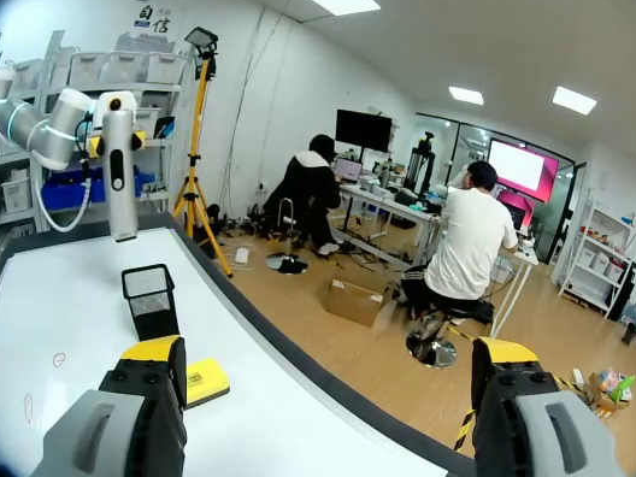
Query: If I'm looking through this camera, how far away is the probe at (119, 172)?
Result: 26.0 centimeters
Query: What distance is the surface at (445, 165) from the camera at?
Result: 500.3 centimeters
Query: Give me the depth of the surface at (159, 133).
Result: 158.9 centimeters
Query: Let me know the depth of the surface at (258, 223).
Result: 280.4 centimeters
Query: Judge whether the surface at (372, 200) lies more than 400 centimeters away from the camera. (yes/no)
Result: No
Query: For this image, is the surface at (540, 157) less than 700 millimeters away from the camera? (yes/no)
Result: No
